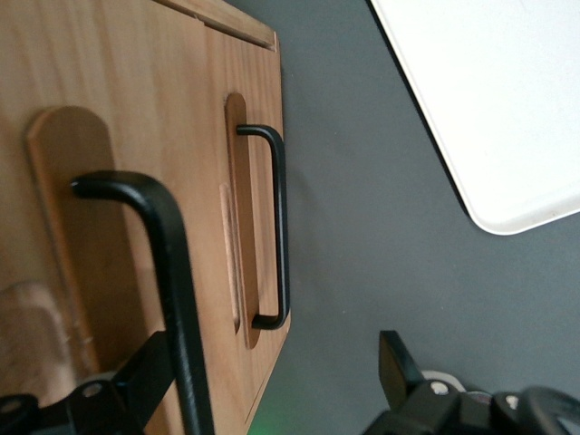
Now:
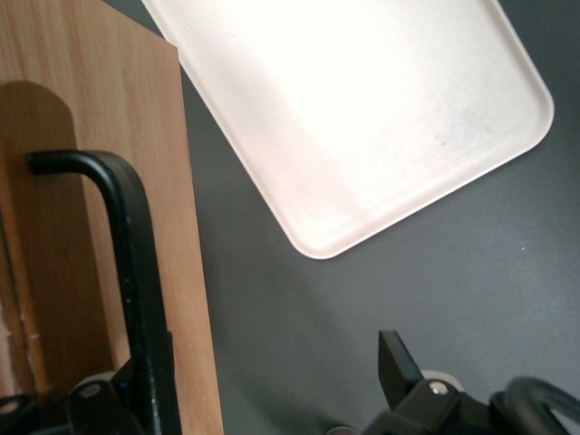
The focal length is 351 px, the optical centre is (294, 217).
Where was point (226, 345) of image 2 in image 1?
[366, 309]
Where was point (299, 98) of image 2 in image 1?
[511, 53]
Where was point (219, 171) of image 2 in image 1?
[392, 132]
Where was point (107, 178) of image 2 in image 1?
moved
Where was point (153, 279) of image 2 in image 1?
on the gripper
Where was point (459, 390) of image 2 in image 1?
on the gripper
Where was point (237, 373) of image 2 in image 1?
[375, 336]
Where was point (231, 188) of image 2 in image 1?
[403, 152]
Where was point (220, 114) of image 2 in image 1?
[406, 67]
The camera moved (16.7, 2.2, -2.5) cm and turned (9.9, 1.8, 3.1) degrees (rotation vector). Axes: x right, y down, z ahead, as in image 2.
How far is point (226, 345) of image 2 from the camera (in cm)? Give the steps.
Same point in image 1: (366, 309)
Lens distortion: small
With the camera's turn undone = (366, 309) rotated by (-9.9, -1.8, -3.1) degrees = (366, 373)
Parallax in x = 366 - 226 = 140 px
Pixels from centre = 366 - 294 = 72 px
Depth = (focal length · move right - pixels from centre · move ahead) / parallax = (351 · 16.7 - 72 · (-2.5)) / 140 = (5861.7 - (-180)) / 140 = 6041.7 / 140 = 43.2 cm
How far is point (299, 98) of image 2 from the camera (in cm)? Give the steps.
Same point in image 1: (511, 53)
Lens distortion: small
With the camera's turn undone = (511, 53) rotated by (-9.9, -1.8, -3.1) degrees = (476, 114)
Parallax in x = 476 - 299 = 177 px
Pixels from centre = 476 - 294 = 182 px
Depth = (focal length · move right - pixels from centre · move ahead) / parallax = (351 · 16.7 - 182 · (-2.5)) / 177 = (5861.7 - (-455)) / 177 = 6316.7 / 177 = 35.7 cm
